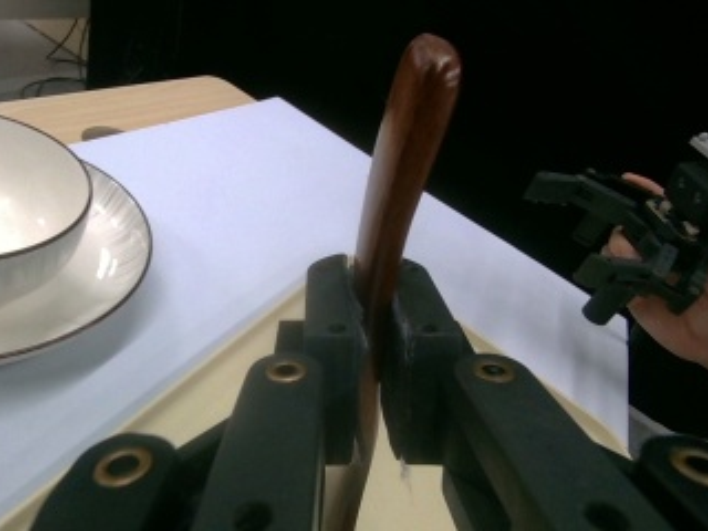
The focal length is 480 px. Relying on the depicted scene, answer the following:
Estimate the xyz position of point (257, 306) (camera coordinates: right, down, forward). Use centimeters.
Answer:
(-6.8, 2.9, 33.2)

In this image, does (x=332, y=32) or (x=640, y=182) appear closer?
(x=640, y=182)

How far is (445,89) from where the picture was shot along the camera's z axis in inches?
2.73

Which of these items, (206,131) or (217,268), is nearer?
(217,268)

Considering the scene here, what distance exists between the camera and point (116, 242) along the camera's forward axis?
0.949ft

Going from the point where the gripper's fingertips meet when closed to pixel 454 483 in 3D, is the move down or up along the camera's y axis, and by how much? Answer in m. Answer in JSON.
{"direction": "down", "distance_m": 0.028}

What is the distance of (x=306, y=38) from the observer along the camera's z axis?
47.28 inches

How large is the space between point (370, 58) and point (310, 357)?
3.876 feet

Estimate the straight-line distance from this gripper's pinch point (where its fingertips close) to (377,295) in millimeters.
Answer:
25

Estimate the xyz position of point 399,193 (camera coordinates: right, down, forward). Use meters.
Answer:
(0.007, -0.012, 0.078)

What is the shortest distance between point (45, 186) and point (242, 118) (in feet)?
1.034

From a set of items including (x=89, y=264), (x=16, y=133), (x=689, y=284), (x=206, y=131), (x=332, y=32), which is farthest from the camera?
(x=332, y=32)

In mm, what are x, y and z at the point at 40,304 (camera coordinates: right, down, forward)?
(-172, 21, 249)

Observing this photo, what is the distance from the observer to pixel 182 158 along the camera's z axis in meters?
0.425

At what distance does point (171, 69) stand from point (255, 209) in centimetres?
128.7

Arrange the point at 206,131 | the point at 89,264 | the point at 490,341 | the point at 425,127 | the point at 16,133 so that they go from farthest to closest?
the point at 206,131
the point at 490,341
the point at 89,264
the point at 16,133
the point at 425,127

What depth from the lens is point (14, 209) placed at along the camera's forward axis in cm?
25.0

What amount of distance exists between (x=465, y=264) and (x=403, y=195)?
17.46 inches

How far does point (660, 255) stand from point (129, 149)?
16.60 inches

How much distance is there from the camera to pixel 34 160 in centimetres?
24.7

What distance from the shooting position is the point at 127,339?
265 mm

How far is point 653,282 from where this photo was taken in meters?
0.336

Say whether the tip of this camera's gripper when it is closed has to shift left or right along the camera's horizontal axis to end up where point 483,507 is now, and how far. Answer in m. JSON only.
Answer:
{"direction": "right", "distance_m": 0.017}

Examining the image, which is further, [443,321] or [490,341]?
[490,341]

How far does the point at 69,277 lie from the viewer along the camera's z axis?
0.880 feet

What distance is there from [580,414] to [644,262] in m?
0.125

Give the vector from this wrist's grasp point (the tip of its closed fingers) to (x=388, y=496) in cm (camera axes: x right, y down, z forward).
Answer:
(1.7, 12.1, 15.3)
